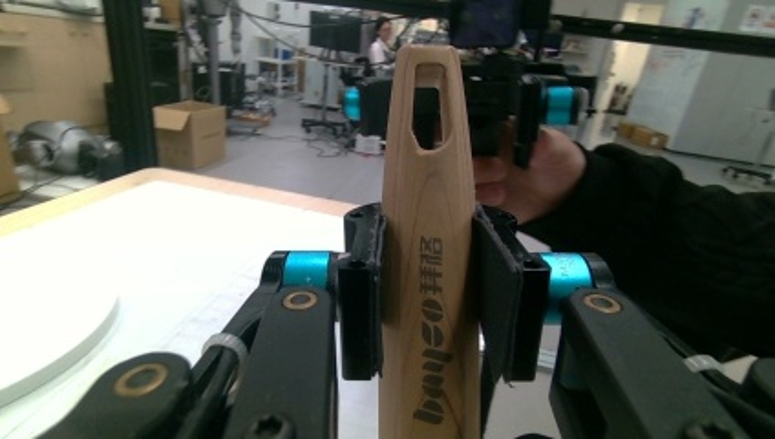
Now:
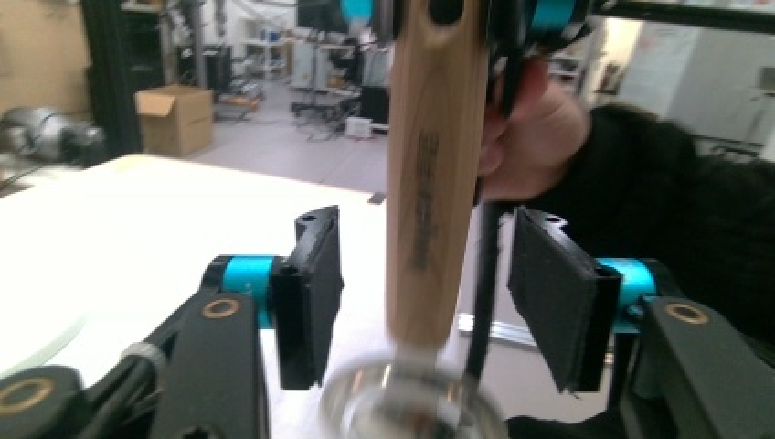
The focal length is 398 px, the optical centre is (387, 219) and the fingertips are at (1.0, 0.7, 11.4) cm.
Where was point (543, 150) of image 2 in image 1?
[545, 185]
